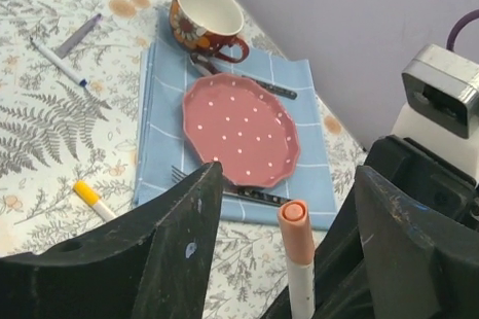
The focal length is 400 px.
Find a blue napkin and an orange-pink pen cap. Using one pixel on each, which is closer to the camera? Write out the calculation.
Blue napkin: pixel (170, 74), depth ≈ 59.5 cm
Orange-pink pen cap: pixel (293, 213), depth ≈ 15.3 cm
Compare the depths: 15.3 < 59.5
Closer: orange-pink pen cap
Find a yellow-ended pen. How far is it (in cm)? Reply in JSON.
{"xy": [91, 199], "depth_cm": 43.7}
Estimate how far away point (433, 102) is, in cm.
21.8
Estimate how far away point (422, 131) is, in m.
0.240
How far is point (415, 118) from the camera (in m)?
0.243
